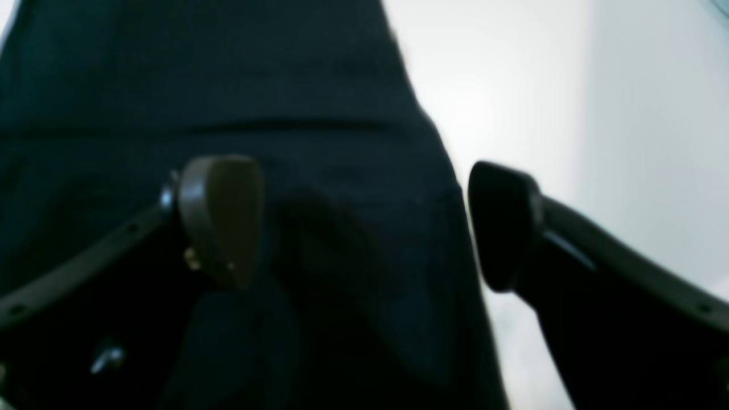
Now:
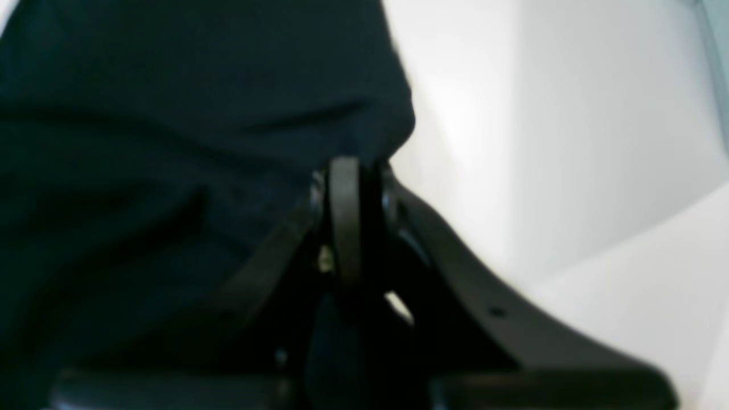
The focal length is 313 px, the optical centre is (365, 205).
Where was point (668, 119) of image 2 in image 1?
out of view
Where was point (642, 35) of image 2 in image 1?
out of view
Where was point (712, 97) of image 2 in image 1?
out of view
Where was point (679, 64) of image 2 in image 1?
out of view
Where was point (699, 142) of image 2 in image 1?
out of view
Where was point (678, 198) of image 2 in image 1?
out of view
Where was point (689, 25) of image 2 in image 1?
out of view
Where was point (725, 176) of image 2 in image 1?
out of view
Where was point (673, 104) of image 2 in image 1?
out of view
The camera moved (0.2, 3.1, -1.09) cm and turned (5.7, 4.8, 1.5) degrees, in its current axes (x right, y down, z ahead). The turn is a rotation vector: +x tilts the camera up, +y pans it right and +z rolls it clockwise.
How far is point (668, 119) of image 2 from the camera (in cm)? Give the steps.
Same point in image 1: out of view, so can't triangulate
Depth ≈ 17.7 cm
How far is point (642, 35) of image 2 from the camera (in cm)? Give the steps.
Same point in image 1: out of view, so can't triangulate
Depth ≈ 18.7 cm
